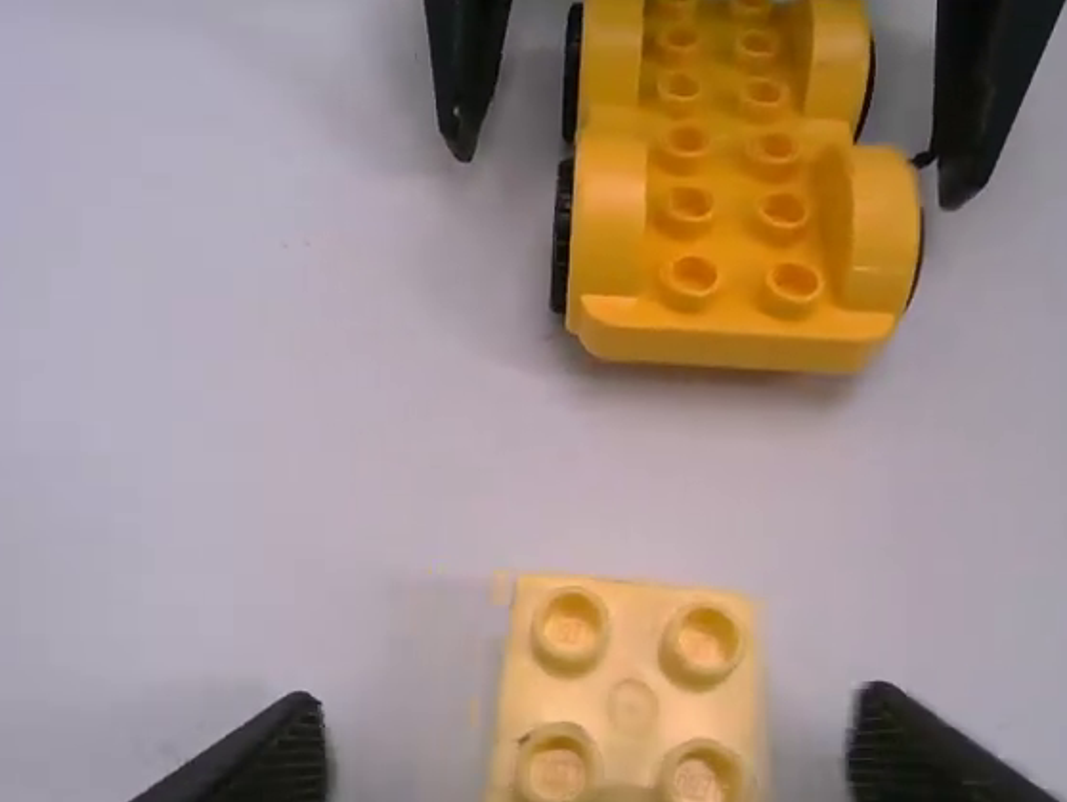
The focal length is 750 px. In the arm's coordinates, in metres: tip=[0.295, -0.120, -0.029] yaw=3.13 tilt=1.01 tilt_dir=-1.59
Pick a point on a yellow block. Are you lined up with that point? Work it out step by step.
Yellow block: pixel (628, 795)
Going straight down, the gripper lands at: (590, 730)
Offset right in the picture ~ 0.004 m
Offset up in the picture ~ -0.009 m
Picture right, in the arm's axes = (cos(yaw), sin(yaw)) = (cos(3.13), sin(3.13)) = (-1.000, 0.012)
Picture up, in the arm's axes = (-sin(yaw), cos(yaw)) = (-0.012, -1.000)
Move = offset right * picture right + offset up * picture up = 0.004 * (-1.000, 0.012) + (-0.009) * (-0.012, -1.000) = (-0.004, 0.009) m
Target = tip + move = (0.295, -0.120) + (-0.004, 0.009) = (0.291, -0.111) m
Length of the move = sqrt((-0.004)**2 + 0.009**2) = 0.010 m
Lined up (within 0.02 m)? 0.010 < 0.02, so yes
